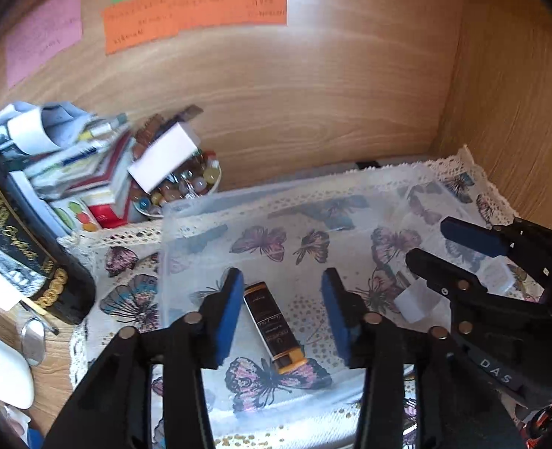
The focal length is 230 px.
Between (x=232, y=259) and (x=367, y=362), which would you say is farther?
(x=232, y=259)

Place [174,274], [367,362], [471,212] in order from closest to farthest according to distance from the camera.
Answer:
[367,362]
[174,274]
[471,212]

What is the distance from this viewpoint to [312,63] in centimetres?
22.7

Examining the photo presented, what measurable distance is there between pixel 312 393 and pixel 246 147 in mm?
287

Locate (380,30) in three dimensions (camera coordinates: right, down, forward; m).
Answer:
(0.137, -0.255, 0.197)

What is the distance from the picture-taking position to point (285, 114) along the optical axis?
27.3 centimetres

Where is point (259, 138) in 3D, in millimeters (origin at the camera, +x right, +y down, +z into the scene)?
(-23, -113, 290)

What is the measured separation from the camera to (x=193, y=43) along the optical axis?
178 mm

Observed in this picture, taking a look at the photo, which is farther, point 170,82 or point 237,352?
point 170,82

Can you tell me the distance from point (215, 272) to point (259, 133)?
0.18m

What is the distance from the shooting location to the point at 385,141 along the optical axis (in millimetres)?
342

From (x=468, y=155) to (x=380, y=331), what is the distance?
0.38 metres

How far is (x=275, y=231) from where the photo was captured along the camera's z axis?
0.794 ft

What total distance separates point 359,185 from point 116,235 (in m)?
0.29

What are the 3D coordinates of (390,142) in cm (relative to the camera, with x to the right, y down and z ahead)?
(19.8, -14.2, 34.5)

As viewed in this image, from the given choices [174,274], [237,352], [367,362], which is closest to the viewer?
[367,362]

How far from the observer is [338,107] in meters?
0.28

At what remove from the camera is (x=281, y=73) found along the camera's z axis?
0.23 meters

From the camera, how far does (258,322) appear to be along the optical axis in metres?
0.17

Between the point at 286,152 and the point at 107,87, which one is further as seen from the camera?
the point at 286,152

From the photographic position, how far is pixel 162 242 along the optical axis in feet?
0.48

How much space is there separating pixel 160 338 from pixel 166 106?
0.25 m

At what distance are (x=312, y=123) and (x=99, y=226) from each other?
29.1 cm
